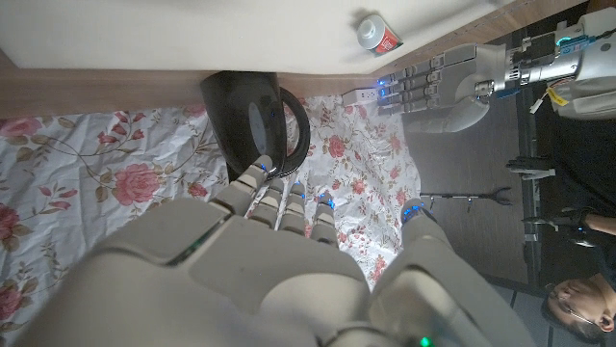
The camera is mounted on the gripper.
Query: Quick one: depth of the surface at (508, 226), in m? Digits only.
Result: 1.664
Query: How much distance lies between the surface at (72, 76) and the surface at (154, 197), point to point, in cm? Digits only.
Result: 27.3
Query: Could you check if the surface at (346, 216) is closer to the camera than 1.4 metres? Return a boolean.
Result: true
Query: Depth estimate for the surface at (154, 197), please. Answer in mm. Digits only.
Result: 502
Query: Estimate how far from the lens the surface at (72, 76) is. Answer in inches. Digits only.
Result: 11.3
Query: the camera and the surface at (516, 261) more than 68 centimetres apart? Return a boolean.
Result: true
